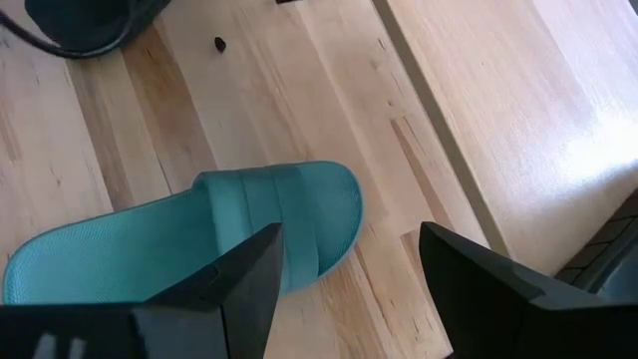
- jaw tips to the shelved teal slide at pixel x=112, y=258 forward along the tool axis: 10.1 cm
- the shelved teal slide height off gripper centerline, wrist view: down: 7.9 cm
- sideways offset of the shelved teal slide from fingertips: left: 16.5 cm
